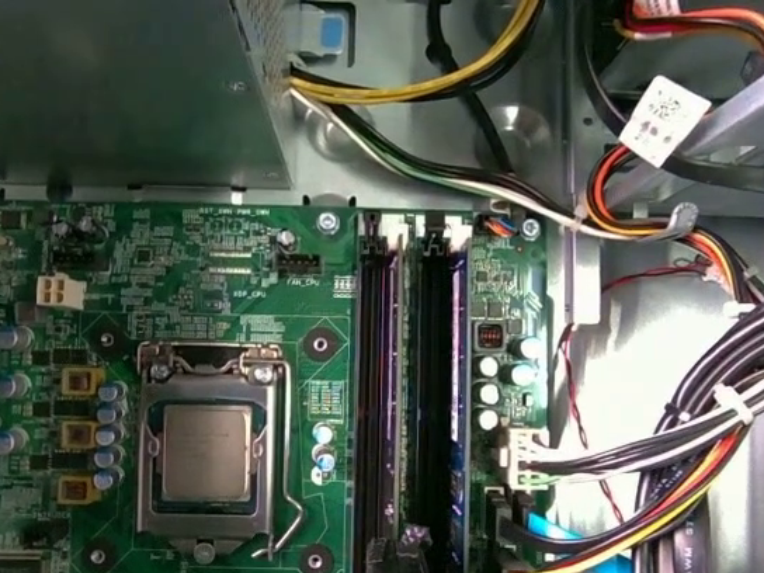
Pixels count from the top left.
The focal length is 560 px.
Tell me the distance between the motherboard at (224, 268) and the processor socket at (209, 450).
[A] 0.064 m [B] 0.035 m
[A] 0.064 m
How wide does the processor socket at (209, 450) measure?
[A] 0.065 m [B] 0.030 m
[B] 0.030 m
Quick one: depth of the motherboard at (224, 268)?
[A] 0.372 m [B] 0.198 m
[B] 0.198 m
